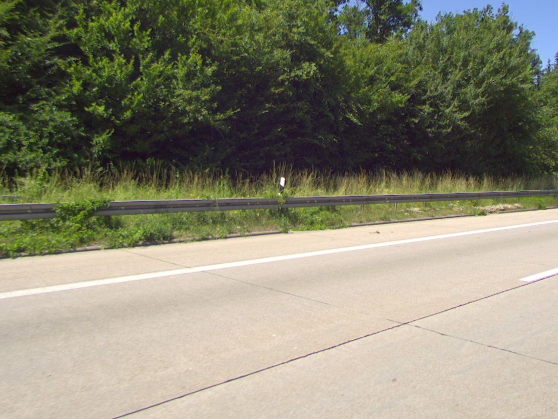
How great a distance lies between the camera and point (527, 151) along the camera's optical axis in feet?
107

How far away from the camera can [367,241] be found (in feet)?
38.6

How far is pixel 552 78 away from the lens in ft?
224

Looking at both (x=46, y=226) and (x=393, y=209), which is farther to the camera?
(x=393, y=209)

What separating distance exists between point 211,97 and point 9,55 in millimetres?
6706

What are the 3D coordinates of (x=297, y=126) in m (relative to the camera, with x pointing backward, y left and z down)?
(-20.79, -0.78, -3.25)

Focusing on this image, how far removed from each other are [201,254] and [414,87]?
1812 cm

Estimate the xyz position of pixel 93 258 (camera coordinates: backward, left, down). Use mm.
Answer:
(-9002, 3247, 824)

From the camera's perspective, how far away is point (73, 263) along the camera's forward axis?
858cm

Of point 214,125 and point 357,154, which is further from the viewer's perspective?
point 357,154

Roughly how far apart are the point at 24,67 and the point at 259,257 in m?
10.6

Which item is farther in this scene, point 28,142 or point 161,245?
point 28,142

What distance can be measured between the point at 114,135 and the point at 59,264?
9.99 m

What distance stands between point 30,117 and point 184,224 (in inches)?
243

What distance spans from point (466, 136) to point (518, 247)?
63.3 ft

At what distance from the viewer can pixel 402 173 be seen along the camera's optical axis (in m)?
25.5

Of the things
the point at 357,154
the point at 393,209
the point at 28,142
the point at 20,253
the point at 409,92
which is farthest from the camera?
the point at 409,92

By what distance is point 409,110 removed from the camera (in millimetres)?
25802

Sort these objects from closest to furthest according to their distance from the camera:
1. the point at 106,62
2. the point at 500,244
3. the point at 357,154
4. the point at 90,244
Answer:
the point at 90,244, the point at 500,244, the point at 106,62, the point at 357,154

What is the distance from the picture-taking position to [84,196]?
13324mm

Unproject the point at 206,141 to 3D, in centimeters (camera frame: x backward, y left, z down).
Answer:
(-1802, 257, -232)

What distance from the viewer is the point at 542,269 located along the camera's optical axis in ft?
27.6

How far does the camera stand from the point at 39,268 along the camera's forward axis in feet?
26.5
